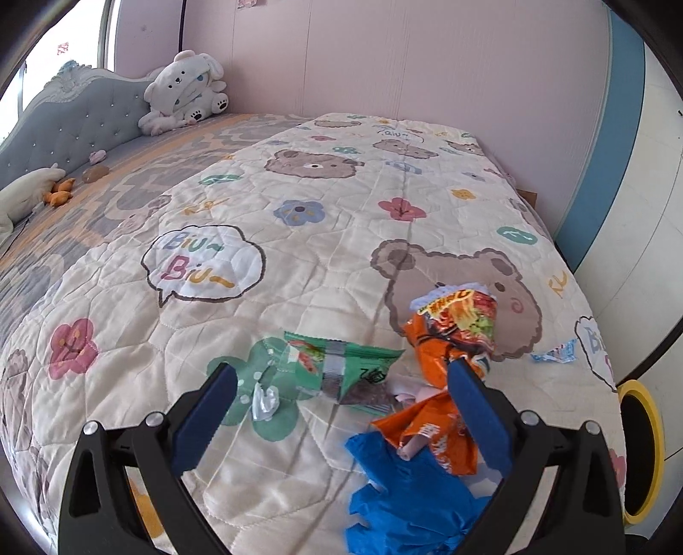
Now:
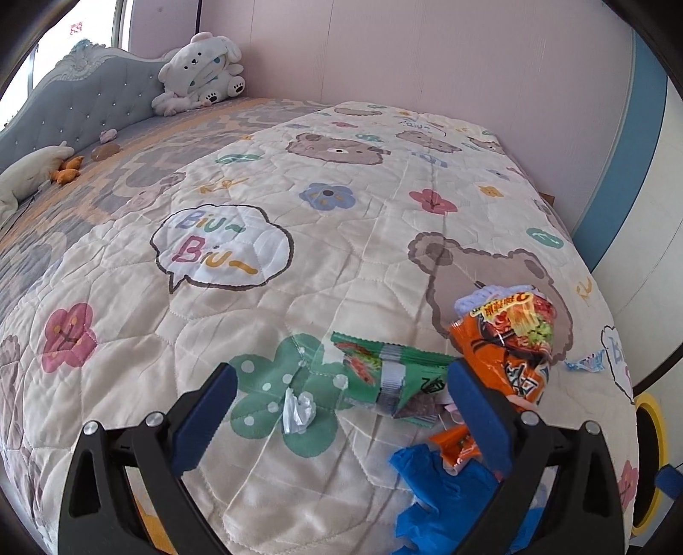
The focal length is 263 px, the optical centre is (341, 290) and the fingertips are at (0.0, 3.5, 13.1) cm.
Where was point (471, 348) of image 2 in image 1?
[417, 343]
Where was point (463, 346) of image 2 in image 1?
[413, 342]
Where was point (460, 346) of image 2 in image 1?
[412, 342]
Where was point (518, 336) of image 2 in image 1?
[461, 330]
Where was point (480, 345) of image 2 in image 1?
[424, 340]
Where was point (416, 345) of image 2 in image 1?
[372, 343]
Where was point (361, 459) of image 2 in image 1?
[320, 443]
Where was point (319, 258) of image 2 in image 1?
[288, 270]
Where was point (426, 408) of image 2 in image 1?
[375, 397]
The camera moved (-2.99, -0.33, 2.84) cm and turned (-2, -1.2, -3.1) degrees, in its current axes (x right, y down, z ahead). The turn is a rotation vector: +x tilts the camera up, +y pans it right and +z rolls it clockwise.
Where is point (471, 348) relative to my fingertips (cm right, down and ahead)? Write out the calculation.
Match in image 1: (417, 343)
Lens distortion: too large to triangulate
Depth by eye ≈ 16.1 cm
Right of the camera ≈ 8.9 cm
Down from the camera ≈ 4.0 cm
Offset = (right, down, depth) - fingertips = (8.9, 4.0, 16.1) - (0.0, 3.5, 13.1) = (8.9, 0.5, 3.0) cm
If I closed now, would that point be between the fingertips? no
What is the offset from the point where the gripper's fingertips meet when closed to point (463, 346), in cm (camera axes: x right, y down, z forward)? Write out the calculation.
Match in image 1: (413, 342)
Lens distortion: too large to triangulate
Depth by eye ≈ 16.9 cm
Right of the camera ≈ 8.7 cm
Down from the camera ≈ 4.0 cm
Offset = (right, down, depth) - fingertips = (8.7, 4.0, 16.9) - (0.0, 3.5, 13.1) = (8.7, 0.5, 3.8) cm
If I closed now, would that point be between the fingertips? no
